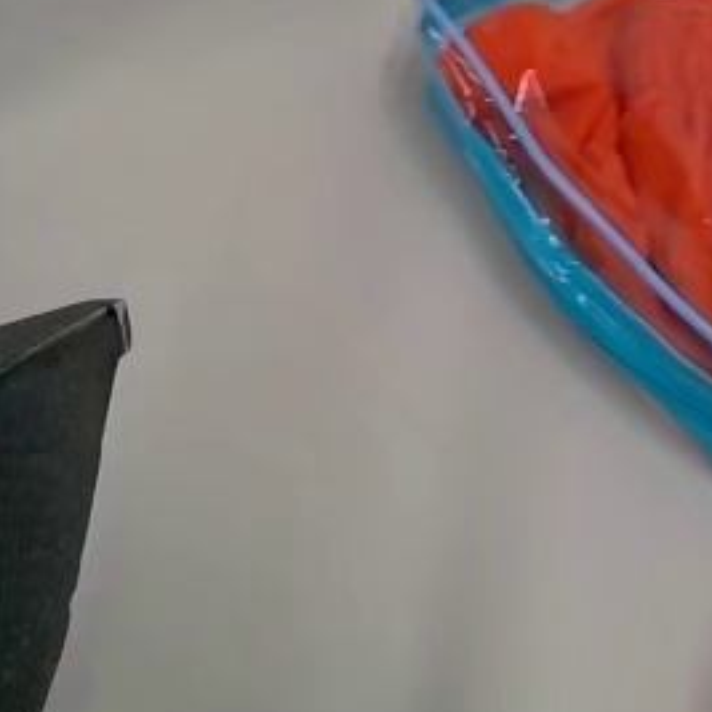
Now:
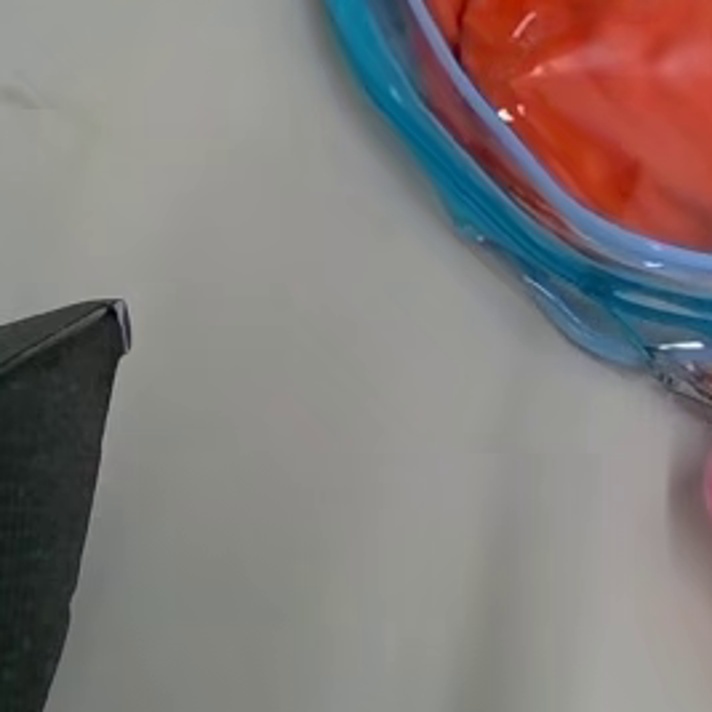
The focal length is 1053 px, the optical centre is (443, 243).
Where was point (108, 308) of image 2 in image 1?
on the gripper
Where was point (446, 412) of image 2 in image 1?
[389, 660]
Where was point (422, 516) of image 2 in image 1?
out of view
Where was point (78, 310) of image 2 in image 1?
on the gripper
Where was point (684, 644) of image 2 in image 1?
out of view
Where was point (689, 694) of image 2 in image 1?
out of view
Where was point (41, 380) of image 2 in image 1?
on the gripper
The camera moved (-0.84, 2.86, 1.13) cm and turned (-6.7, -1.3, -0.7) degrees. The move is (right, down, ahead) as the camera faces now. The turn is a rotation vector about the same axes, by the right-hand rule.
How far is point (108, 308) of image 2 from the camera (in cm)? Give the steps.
Same point in image 1: it moves with the camera, so can't triangulate
Depth by eye ≈ 9.8 cm
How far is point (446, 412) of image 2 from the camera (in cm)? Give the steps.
Same point in image 1: (389, 660)
Lens distortion: small
Without the rotation = (389, 660) rotated by (6.7, 1.3, 0.7) degrees = (410, 522)
Shift in y = 522 − 412 = 110 px
Pixels from centre = 522 − 243 = 279 px
Depth = (focal length × move down − pixels from centre × move ahead) / shift = (1053 × 2.86 − 279 × 1.13) / 110 = (3011.58 − 315.27) / 110 = 2696.31 / 110 = 24.5 cm
